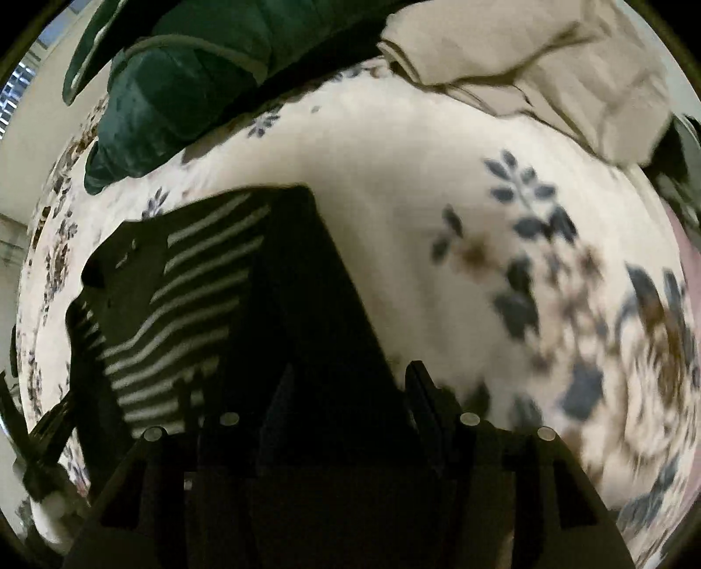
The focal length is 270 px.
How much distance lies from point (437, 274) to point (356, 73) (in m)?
0.221

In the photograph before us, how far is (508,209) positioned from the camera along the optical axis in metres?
0.169

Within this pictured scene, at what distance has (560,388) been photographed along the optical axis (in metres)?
0.138

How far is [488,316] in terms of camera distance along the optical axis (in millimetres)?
159

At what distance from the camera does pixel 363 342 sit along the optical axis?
13.6cm

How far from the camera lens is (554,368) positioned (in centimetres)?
14.2

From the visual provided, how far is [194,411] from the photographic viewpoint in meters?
0.156

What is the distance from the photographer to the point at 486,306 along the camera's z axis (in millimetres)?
160

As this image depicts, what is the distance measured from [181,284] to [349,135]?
17.7 centimetres

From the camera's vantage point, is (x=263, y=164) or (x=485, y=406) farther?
(x=263, y=164)

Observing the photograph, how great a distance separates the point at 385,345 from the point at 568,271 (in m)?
0.152

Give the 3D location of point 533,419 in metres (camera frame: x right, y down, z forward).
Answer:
(0.127, 0.086, 0.139)

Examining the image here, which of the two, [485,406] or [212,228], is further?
[212,228]

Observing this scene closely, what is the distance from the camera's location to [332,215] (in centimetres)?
17.8

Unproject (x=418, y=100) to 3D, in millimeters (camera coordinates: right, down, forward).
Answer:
(62, -178, 193)

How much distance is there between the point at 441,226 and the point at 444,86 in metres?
0.157
